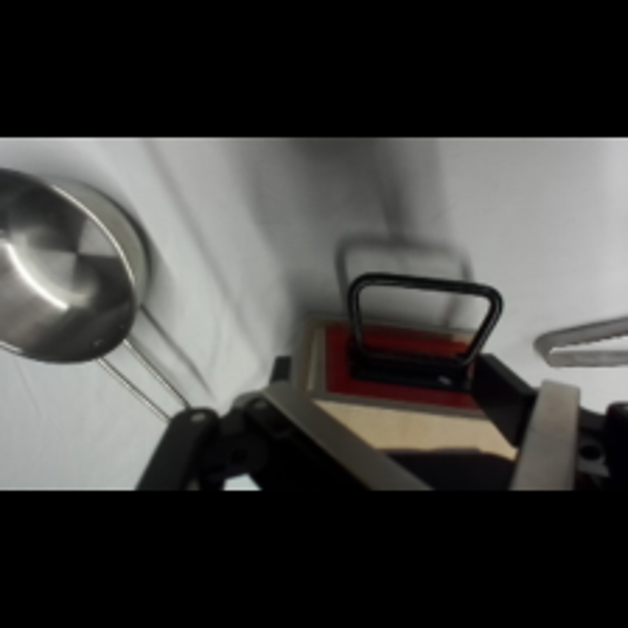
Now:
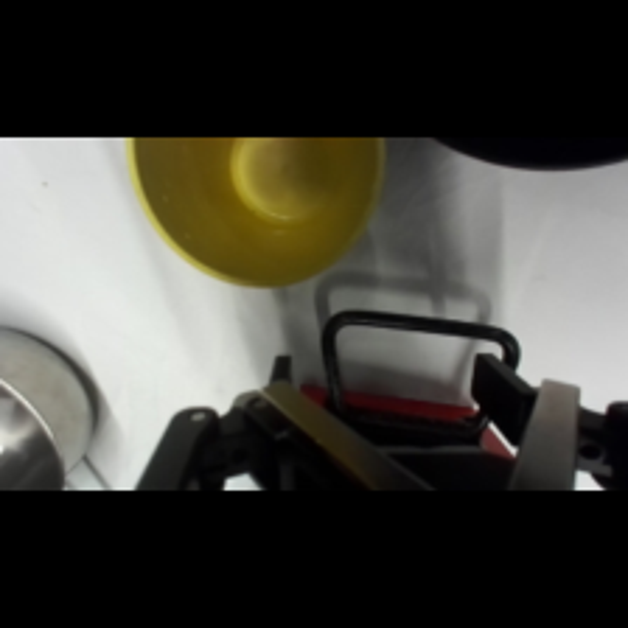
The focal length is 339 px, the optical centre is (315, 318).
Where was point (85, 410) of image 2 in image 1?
[143, 252]
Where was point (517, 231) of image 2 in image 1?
out of view
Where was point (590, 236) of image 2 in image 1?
out of view
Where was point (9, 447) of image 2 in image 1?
[80, 304]
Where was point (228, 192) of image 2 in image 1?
out of view
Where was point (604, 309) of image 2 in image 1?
out of view
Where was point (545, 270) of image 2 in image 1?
out of view
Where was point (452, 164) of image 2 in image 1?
out of view
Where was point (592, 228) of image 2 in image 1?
out of view
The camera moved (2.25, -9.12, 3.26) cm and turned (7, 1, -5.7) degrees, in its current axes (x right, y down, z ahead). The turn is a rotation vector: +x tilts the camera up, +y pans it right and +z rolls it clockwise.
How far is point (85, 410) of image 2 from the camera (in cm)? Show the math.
In image 1: (143, 252)
Lens distortion: small
Corrected for the turn = (143, 252) rotated by (-7, -1, 5.7) degrees = (144, 277)
Disparity in y = 277 − 410 = -133 px
Pixels from centre = 277 − 318 = -41 px
Depth = (focal length × move down − pixels from centre × move ahead) ÷ disparity = (339 × (-9.12) − (-41) × 3.26) ÷ (-133) = (-3091.68 − (-133.66)) ÷ (-133) = -2958.02 ÷ (-133) = 22.2 cm
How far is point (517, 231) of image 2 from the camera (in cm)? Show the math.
In image 1: out of view, so can't triangulate
Estimated depth ≈ 18.7 cm
